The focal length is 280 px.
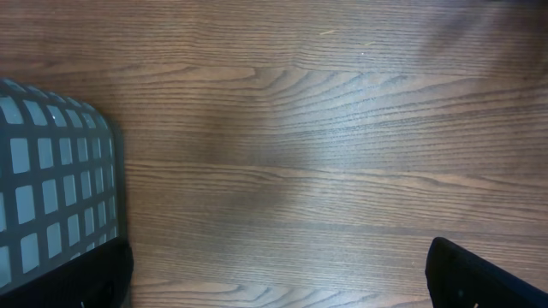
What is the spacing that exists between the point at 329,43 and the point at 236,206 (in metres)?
0.241

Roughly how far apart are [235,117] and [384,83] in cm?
19.4

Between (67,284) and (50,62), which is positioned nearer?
(67,284)

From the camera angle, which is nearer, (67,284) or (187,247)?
(67,284)

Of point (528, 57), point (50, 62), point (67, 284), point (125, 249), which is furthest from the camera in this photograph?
point (50, 62)

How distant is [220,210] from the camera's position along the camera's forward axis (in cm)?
37.0

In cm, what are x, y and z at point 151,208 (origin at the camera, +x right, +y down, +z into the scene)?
(-16.8, 7.2, 37.5)

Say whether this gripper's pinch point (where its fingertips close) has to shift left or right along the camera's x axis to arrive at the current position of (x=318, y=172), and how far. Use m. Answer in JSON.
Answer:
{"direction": "right", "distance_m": 0.057}

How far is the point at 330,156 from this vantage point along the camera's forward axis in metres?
0.359

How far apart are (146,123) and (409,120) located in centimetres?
34.0

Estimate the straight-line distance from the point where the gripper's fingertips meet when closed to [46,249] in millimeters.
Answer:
225

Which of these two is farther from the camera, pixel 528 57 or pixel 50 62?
pixel 50 62

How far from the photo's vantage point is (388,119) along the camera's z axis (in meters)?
0.352

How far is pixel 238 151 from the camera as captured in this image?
363 mm

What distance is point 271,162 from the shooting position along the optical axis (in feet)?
1.188

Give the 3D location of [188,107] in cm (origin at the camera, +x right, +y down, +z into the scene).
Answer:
(-11.3, -6.2, 36.1)

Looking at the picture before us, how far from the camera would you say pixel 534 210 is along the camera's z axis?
0.353 metres

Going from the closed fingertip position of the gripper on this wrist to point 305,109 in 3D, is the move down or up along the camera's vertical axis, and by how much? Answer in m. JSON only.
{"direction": "up", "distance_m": 0.091}

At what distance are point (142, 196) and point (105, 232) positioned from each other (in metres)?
0.074

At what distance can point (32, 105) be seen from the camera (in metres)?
0.221

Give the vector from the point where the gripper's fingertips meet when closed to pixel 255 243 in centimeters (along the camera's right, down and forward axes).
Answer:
(-2.6, 8.5, 27.7)

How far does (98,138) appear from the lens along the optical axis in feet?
0.988

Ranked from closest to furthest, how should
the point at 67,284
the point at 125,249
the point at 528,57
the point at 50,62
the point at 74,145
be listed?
the point at 67,284, the point at 125,249, the point at 74,145, the point at 528,57, the point at 50,62

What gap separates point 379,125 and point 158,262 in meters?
0.348

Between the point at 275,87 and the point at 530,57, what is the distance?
31.6 centimetres

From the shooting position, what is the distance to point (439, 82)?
346mm

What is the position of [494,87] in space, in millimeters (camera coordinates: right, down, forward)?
(274, -84, 343)
